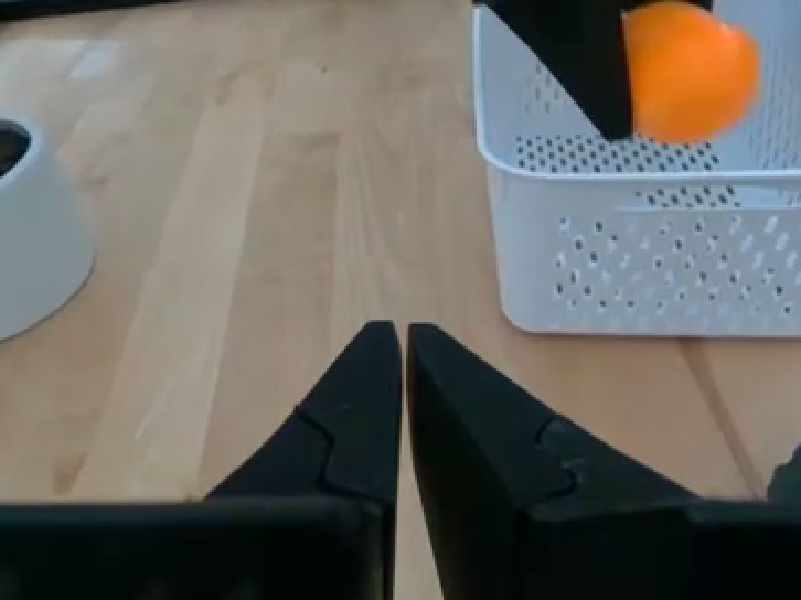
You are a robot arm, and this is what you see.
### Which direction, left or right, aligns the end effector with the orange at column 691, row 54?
right

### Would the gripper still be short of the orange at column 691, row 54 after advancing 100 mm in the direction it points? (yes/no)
Yes

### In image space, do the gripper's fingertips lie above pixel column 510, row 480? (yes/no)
Yes

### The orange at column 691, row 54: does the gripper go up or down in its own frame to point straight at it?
Up

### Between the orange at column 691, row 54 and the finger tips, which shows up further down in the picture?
The finger tips

